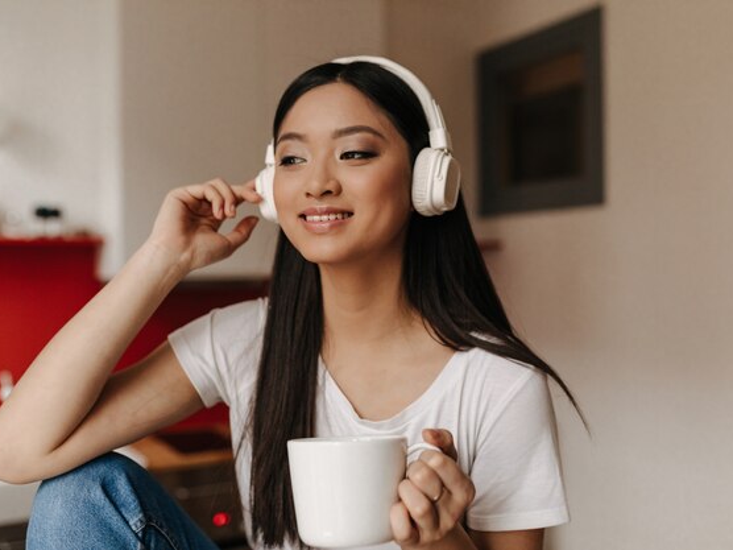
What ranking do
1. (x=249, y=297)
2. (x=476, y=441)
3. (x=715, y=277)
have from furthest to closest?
(x=249, y=297) > (x=715, y=277) > (x=476, y=441)

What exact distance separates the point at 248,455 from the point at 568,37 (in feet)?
6.40

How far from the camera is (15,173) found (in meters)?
2.37

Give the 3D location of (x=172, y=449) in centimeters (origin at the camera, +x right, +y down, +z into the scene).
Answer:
(-58, 52, 234)

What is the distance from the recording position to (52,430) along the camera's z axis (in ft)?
3.64

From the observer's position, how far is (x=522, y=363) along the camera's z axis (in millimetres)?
1176

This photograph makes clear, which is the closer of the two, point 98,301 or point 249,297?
point 98,301

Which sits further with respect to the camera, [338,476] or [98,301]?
[98,301]

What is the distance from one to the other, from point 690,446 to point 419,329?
1.33 m

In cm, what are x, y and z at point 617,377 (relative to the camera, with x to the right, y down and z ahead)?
(80, 33, 247)

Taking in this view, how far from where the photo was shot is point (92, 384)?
1129 mm

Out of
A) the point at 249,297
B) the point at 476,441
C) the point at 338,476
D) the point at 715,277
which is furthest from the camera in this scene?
the point at 249,297

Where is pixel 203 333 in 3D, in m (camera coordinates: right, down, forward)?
(-0.27, 0.10, 1.30)

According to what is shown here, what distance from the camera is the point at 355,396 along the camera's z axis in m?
1.24

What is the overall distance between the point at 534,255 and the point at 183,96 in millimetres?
1332

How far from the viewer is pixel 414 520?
31.9 inches

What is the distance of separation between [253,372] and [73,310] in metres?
1.40

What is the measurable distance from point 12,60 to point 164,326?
3.14ft

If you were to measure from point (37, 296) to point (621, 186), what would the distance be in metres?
1.86

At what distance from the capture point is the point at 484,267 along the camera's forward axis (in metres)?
1.28

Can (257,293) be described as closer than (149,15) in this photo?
No

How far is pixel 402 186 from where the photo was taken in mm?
1156

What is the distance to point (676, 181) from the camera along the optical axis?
2.26 meters
